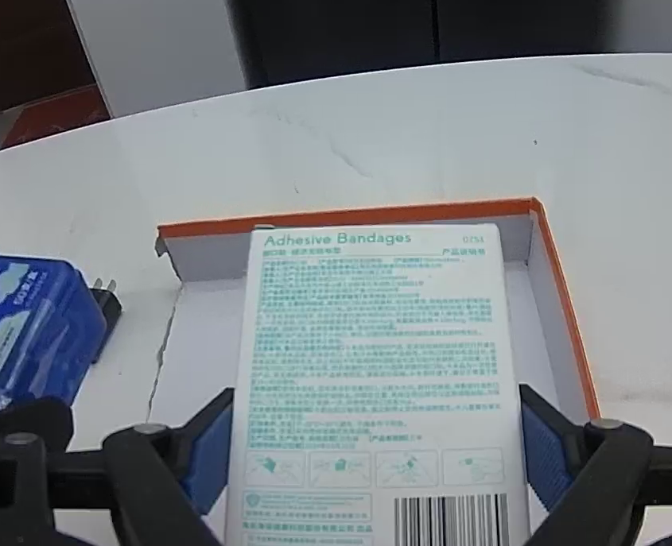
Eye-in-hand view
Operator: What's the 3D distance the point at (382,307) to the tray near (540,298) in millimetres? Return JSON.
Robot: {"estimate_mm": 208}
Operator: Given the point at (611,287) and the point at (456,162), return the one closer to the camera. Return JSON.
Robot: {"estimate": "point at (611,287)"}
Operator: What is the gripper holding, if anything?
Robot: The gripper is holding a white box of adhesive bandages with green printing.
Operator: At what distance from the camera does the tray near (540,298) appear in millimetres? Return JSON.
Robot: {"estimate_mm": 317}
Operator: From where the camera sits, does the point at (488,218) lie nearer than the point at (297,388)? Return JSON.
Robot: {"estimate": false}
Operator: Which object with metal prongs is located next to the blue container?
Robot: A black plug with metal prongs is next to the blue container.
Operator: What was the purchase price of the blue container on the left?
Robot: Cannot be determined from the photo.
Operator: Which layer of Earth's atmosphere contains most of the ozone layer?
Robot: The stratosphere contains most of the ozone layer.
